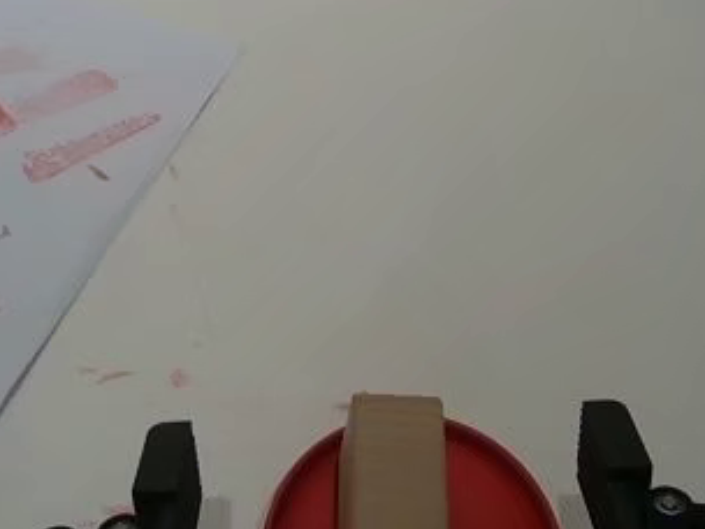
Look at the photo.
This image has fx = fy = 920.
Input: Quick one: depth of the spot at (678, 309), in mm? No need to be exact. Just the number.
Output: 245
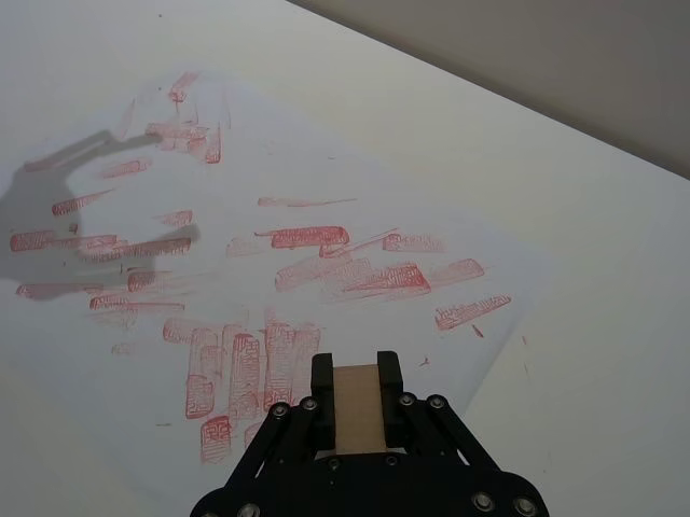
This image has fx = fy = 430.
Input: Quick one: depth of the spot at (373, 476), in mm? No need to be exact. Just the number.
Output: 105
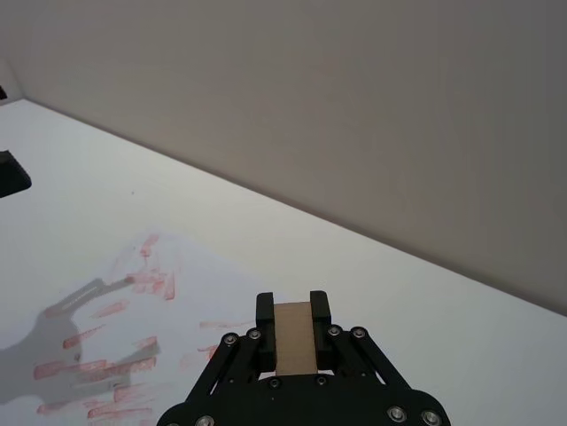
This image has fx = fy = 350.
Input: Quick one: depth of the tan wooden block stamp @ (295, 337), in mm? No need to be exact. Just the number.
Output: 150
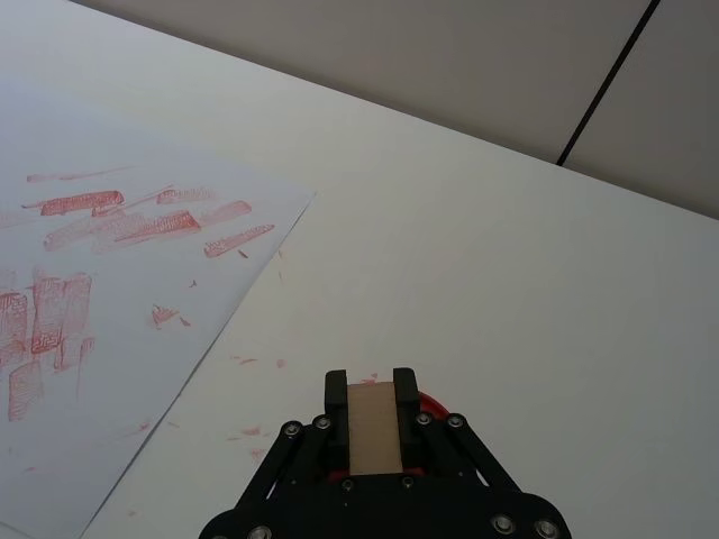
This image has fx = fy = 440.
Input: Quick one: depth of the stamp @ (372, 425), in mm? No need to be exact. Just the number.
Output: 151
